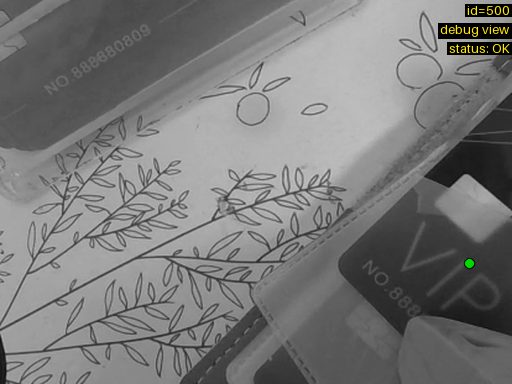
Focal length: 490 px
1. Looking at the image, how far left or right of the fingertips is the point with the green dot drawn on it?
5.1 cm to the right
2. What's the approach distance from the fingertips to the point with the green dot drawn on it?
about 0.6 cm
